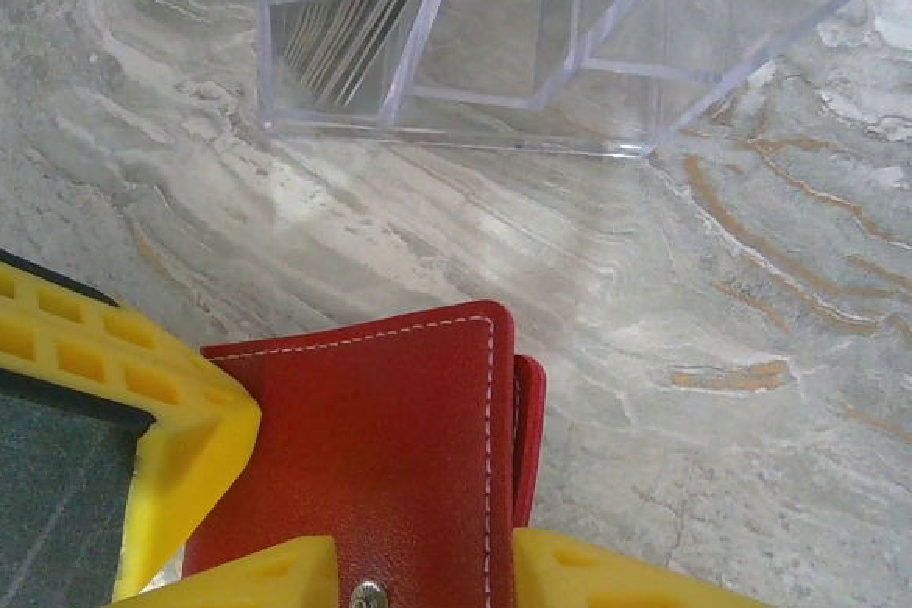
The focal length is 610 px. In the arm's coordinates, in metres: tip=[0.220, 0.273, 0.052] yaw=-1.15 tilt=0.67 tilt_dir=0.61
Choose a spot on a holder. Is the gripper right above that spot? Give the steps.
Holder: at (384, 440)
Where the gripper would land: (432, 551)
Gap right in the image ≈ -0.009 m
Gap up in the image ≈ 0.018 m
Image right, in the arm's axes = (cos(yaw), sin(yaw)) = (cos(-1.15), sin(-1.15)) = (0.408, -0.913)
Image up, in the arm's axes = (-sin(yaw), cos(yaw)) = (0.913, 0.408)
Move = gap right × image right + gap up × image up = -0.009 × (0.408, -0.913) + 0.018 × (0.913, 0.408) = (0.013, 0.016) m
Goal = tip + move = (0.220, 0.273) + (0.013, 0.016) = (0.233, 0.289) m
Length of the move = √(0.013² + 0.016²) = 0.021 m
Lined up (within 0.02 m)? 0.021 ≥ 0.02, so no
